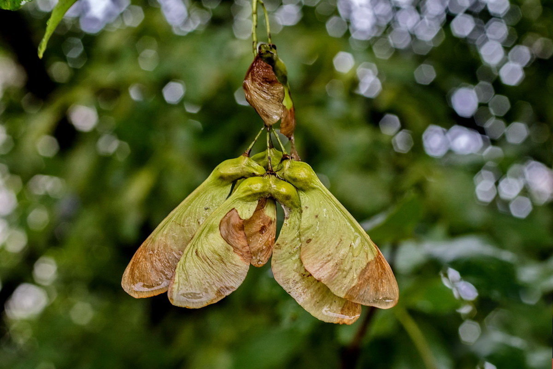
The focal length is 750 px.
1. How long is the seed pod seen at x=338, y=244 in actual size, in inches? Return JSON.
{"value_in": 1.4}
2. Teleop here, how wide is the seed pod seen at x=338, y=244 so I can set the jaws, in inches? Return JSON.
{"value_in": 0.5}
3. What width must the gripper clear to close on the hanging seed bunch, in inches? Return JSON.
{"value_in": 1.9}
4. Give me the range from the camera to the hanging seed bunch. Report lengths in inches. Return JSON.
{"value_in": 6.0}
